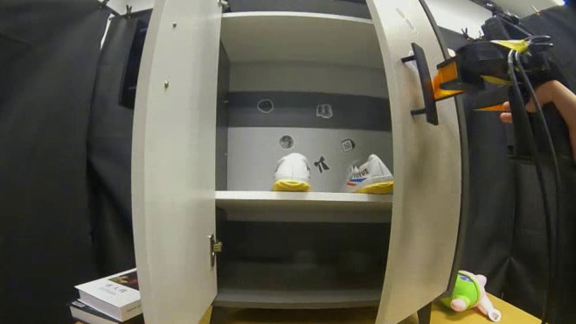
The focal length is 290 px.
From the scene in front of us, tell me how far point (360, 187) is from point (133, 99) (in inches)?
15.18

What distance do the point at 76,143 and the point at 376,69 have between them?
0.910 meters

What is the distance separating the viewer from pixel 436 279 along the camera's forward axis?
0.385 metres

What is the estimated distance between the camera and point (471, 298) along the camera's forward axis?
0.459 m

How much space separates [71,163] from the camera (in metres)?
0.656

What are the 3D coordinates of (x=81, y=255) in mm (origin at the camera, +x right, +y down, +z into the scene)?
(-640, 297, 647)

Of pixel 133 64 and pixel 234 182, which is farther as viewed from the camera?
pixel 234 182

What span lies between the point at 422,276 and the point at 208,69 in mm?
488

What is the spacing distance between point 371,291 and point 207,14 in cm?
61.0

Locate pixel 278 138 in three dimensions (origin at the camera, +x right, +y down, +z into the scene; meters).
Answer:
(-0.023, -0.069, 0.711)

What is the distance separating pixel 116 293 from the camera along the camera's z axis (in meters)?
0.414

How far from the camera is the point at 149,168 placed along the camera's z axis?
215 millimetres

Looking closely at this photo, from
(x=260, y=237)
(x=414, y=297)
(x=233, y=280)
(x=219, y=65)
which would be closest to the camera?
(x=414, y=297)

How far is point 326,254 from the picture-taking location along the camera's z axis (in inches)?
26.08

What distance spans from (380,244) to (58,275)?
0.930 m

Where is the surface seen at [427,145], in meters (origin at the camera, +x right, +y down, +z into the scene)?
(0.203, -0.037, 0.373)

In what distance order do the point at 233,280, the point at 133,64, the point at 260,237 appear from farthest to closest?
1. the point at 260,237
2. the point at 233,280
3. the point at 133,64

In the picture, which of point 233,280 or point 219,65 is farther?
point 219,65

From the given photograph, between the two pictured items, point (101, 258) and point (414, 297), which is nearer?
point (414, 297)

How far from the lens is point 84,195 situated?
0.698m

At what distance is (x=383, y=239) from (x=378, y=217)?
7.0cm

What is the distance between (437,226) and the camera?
1.251ft

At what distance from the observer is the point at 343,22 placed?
20.70 inches
